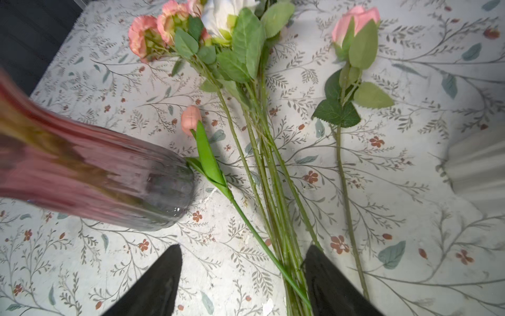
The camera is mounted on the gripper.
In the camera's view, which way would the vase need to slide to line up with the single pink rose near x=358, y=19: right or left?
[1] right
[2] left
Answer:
1
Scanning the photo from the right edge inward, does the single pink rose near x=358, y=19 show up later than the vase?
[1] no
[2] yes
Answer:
1
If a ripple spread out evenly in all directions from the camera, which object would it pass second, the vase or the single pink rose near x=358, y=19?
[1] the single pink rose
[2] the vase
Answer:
1
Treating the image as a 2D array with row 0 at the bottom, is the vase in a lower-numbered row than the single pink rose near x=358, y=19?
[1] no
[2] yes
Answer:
2
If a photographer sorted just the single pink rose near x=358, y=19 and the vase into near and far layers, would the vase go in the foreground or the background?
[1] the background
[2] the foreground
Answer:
2
